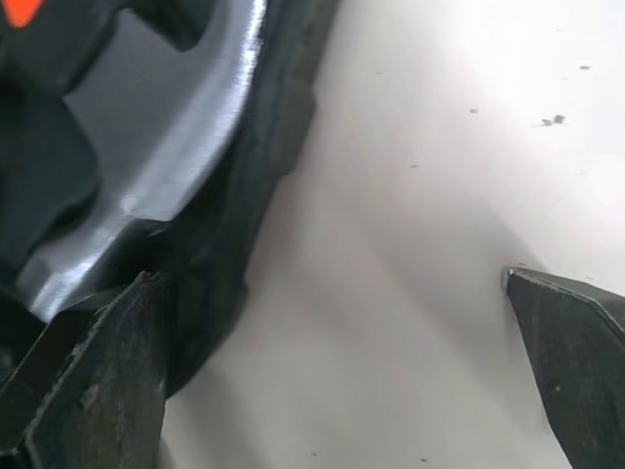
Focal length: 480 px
Which is the far one, the steel hammer at pixel <173, 159> or the spot at pixel <360, 363>?
a. the steel hammer at pixel <173, 159> b. the spot at pixel <360, 363>
b
So how far away from us is the spot at pixel <192, 148> in this picture?
a. 0.051 m b. 0.082 m c. 0.130 m d. 0.207 m
b
What is the direct line distance between the steel hammer at pixel <173, 159> and the spot at pixel <432, 239>?
a. 0.056 m b. 0.082 m c. 0.038 m
a
In this image, is the spot at pixel <459, 190> over 0.25 m away from the camera?
a. Yes b. No
b
What depth does the camera see the spot at pixel <523, 181> at?
a. 0.099 m b. 0.049 m
a
what depth is the spot at pixel <541, 343> at
a. 0.167 m b. 0.087 m c. 0.046 m
b
which is deeper the spot at pixel <83, 439> or the spot at pixel <432, 239>
a. the spot at pixel <83, 439> b. the spot at pixel <432, 239>
b
